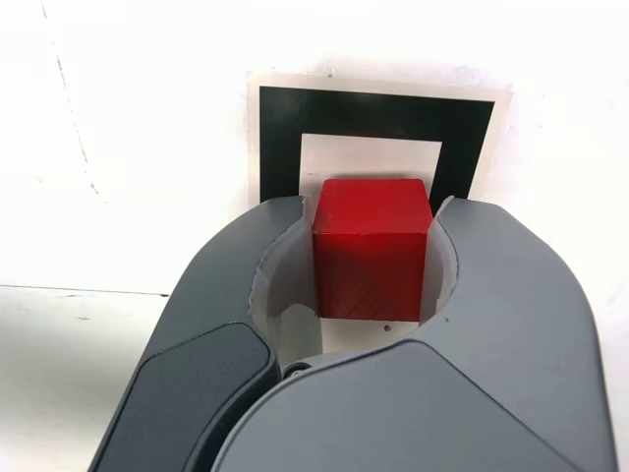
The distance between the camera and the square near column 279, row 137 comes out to seventeen centimetres.
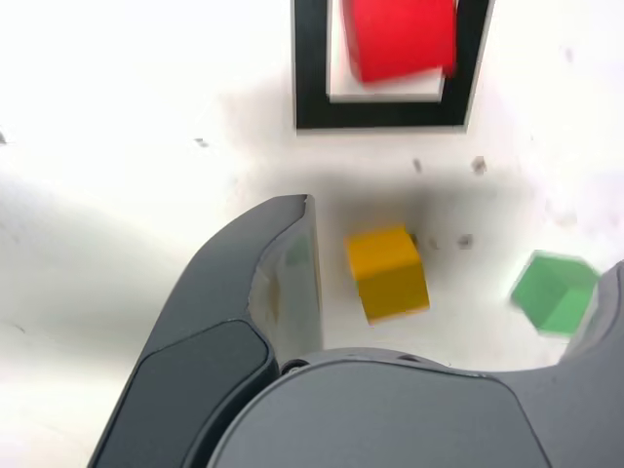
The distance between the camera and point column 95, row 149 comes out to twenty-one centimetres.
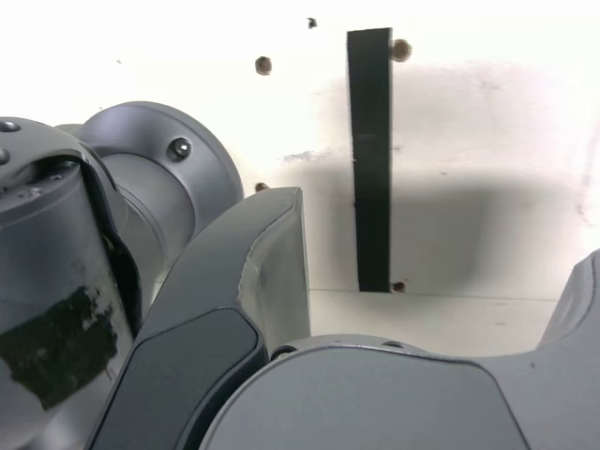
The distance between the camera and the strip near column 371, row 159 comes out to nineteen centimetres.
